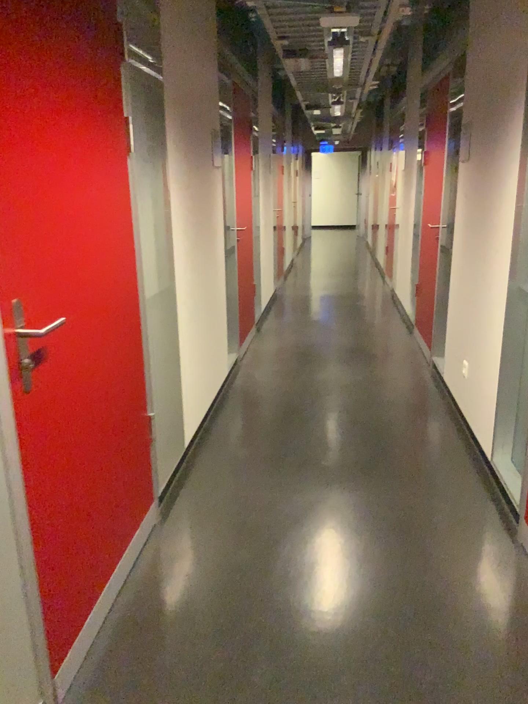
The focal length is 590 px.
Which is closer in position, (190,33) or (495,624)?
(495,624)

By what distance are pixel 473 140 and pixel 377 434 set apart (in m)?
1.65

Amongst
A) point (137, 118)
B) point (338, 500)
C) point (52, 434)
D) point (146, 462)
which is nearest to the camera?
point (52, 434)

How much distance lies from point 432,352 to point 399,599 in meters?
2.71

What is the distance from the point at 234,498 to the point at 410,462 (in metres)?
0.94

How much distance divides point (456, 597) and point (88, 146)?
75.3 inches

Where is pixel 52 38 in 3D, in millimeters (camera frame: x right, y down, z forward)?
(-550, -799, 1531)

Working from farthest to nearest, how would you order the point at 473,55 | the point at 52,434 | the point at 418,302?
the point at 418,302 → the point at 473,55 → the point at 52,434

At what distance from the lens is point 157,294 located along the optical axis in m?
2.49

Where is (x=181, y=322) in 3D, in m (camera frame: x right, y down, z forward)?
(-0.41, -0.11, 2.94)

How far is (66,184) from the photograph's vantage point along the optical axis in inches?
64.2

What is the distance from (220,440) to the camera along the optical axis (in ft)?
10.9

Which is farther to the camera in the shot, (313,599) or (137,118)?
(137,118)

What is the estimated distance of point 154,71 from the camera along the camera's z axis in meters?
2.37

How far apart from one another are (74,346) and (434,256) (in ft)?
10.5

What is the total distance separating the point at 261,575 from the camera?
2.16m

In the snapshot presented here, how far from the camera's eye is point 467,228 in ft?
10.5

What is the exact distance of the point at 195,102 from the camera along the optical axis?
310 cm

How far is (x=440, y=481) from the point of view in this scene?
281 centimetres

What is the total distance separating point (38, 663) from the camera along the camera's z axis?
1.52 m

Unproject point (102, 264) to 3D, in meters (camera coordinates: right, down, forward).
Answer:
(-0.53, -0.26, 1.91)

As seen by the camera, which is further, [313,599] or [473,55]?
[473,55]

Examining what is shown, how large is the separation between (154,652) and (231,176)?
3.39m
